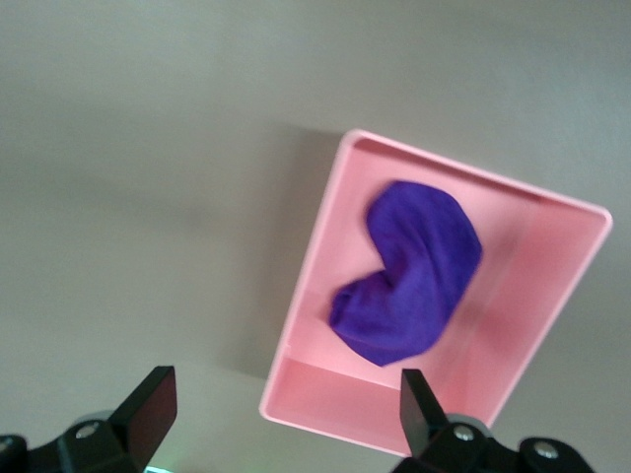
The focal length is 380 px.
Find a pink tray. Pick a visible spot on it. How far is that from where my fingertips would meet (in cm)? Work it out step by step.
Where the fingertips would meet: pixel (292, 376), depth ≈ 16.4 cm
Pink tray: pixel (542, 236), depth ≈ 40.5 cm
Ahead = object depth - fingertip depth = 40.5 - 16.4 = 24.1 cm
Right of the fingertips ≈ 25.1 cm
Down from the fingertips ≈ -6.1 cm
Total distance = √(ahead² + right² + down²) = √(24.1² + 25.1² + (-6.1)²) = 35.3 cm
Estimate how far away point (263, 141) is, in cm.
41.8
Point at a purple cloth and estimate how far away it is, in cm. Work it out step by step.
Position in the image: (390, 314)
Opposite edges: (364, 355), (445, 193)
Apparent span = √((445 - 364)² + (355 - 193)²) = 181 px
True span ≈ 22.0 cm
Distance from the camera = focal length · true span / apparent span = 380 · 22.0 / 181 = 46.2 cm
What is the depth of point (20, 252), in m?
0.48
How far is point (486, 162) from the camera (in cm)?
41.3
